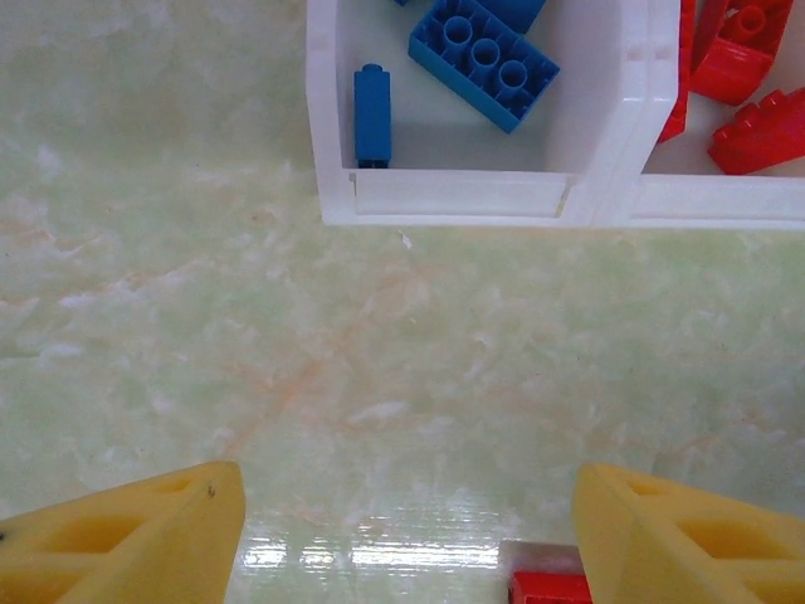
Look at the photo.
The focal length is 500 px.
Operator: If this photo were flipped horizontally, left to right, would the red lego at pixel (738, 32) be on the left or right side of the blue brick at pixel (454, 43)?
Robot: left
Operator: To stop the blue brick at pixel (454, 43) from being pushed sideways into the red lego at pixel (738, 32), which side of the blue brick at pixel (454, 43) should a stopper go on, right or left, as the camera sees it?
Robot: right
